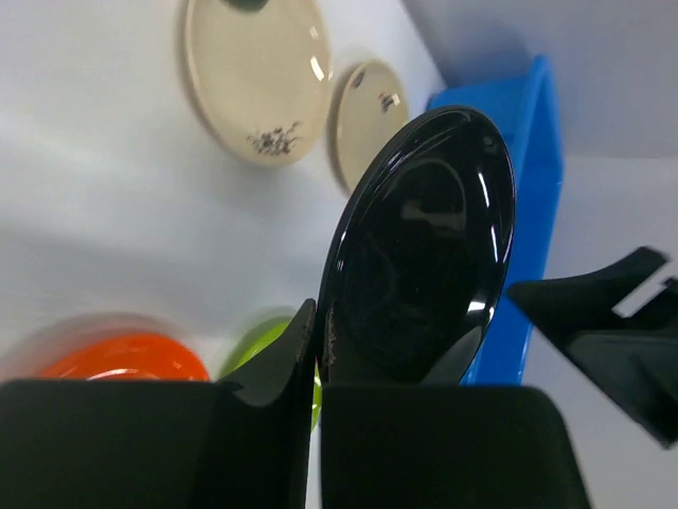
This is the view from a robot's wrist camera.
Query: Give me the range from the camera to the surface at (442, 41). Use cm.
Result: 55.0 cm
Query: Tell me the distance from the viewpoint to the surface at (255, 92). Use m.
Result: 0.319 m
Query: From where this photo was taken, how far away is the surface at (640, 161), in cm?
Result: 73.2 cm
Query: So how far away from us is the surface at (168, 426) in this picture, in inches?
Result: 1.2 in
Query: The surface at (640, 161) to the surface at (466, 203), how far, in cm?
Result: 72.3 cm
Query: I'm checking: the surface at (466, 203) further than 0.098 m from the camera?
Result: yes
